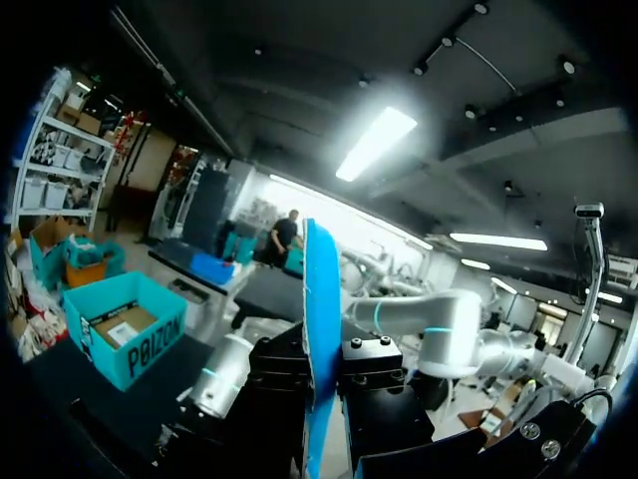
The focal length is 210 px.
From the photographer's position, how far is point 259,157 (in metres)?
4.820

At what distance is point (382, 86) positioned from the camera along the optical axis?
1.866m

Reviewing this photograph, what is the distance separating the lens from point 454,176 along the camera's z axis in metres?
2.478

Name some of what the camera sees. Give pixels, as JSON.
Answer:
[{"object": "teal box", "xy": [125, 344]}, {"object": "insole", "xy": [319, 330]}]

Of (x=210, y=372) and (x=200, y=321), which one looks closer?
(x=210, y=372)

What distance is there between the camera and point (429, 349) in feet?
1.089

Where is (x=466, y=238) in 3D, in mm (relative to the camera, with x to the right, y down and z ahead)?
(3037, -162, 3826)

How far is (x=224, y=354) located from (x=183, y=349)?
389mm

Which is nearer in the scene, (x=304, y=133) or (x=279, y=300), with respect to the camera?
(x=279, y=300)

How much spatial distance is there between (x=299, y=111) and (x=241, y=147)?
218.6 cm

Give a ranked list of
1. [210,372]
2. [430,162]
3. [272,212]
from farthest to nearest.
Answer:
[272,212], [430,162], [210,372]

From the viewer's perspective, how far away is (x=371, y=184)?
14.770 feet

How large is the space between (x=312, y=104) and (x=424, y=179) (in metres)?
2.141

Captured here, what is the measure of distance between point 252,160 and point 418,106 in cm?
413.5

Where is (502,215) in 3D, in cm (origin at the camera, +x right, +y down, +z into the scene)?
(294.5, -50.5, 254.8)

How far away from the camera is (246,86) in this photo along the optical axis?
252.6 centimetres

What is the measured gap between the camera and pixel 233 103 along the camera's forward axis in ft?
10.653

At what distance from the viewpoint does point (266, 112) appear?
3.251 metres
